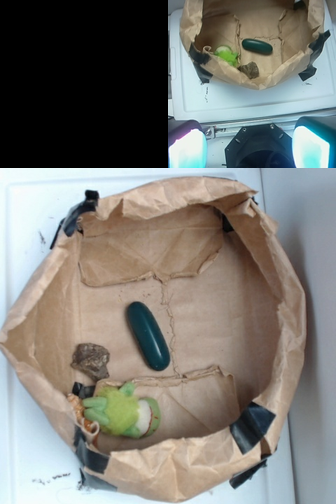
camera proximity point (314, 55) vs the white board located at (253, 97) = point (314, 55)
point (261, 130) depth from viewpoint = 10.8 in
point (191, 5) or point (177, 39) farther away = point (177, 39)
